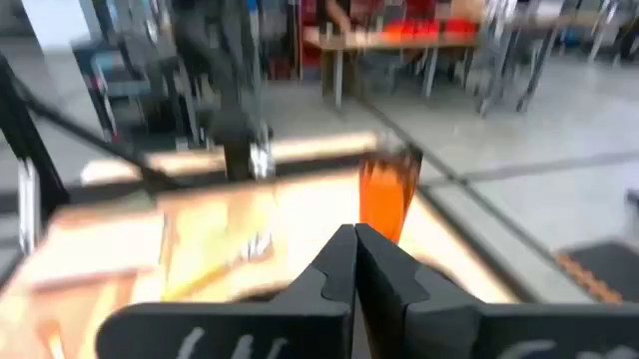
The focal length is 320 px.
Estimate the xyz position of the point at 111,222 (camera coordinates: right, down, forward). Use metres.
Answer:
(-0.377, 0.073, 0.573)

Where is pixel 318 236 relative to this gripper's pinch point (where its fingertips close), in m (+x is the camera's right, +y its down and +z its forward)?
(-0.019, 0.079, 0.467)

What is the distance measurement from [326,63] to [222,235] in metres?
3.58

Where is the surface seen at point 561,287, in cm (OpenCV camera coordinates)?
(124.4, 55.2, 167.2)

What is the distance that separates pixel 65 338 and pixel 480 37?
4.45 meters

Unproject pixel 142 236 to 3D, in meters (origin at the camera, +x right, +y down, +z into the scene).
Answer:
(-0.306, 0.093, 0.546)

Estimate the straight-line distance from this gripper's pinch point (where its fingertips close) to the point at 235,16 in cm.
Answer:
30.7

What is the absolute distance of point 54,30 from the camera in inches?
158.61

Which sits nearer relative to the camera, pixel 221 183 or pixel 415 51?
pixel 221 183

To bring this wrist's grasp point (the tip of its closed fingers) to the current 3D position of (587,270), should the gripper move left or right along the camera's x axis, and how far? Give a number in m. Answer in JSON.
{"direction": "right", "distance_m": 1.451}

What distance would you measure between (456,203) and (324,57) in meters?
2.38

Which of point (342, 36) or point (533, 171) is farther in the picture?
point (342, 36)

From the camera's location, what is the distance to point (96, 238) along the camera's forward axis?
0.54m

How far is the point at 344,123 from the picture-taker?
11.256 feet

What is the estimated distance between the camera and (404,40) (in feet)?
11.02

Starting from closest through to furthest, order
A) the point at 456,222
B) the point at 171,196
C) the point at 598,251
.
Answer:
1. the point at 456,222
2. the point at 171,196
3. the point at 598,251

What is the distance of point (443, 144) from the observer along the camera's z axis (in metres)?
3.12

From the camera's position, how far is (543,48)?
3.89 m

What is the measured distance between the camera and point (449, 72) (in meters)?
4.78

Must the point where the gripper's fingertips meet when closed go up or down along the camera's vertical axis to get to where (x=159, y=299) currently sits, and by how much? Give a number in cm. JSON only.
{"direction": "down", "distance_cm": 14.9}

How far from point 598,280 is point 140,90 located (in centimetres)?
324.7

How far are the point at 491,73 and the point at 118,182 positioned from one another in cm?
423.6

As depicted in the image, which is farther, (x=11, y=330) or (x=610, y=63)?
(x=610, y=63)

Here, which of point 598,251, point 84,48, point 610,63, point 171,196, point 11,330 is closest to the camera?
point 11,330

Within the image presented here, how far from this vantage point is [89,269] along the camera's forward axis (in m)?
0.48

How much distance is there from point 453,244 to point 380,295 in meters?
0.54

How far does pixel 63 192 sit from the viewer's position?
622 millimetres
